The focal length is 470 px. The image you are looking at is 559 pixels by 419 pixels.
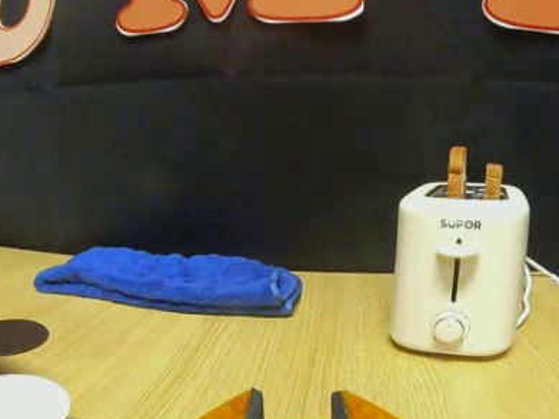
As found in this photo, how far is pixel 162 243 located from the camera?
711mm

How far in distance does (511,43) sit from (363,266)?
40.3 centimetres

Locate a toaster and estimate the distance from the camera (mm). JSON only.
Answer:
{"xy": [459, 269], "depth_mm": 366}

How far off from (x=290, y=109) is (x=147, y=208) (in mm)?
288

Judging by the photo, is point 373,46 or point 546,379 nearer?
point 546,379

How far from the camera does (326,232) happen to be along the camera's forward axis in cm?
64.2

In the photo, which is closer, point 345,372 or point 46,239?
point 345,372

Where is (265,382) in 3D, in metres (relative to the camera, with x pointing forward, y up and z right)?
(0.380, -0.175, -0.013)

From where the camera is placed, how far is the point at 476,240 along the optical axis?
355mm

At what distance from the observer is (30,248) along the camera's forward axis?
30.33 inches

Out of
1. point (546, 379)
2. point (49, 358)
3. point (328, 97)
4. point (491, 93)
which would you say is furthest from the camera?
point (328, 97)

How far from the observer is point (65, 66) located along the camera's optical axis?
0.671 meters

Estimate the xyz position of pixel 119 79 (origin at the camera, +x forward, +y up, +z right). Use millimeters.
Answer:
(654, 229, -252)

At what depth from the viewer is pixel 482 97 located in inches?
20.29

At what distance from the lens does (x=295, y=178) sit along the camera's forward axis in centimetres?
62.7

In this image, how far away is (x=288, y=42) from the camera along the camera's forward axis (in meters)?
0.570

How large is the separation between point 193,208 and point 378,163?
28.4 centimetres

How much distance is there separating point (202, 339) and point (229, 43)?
441 mm
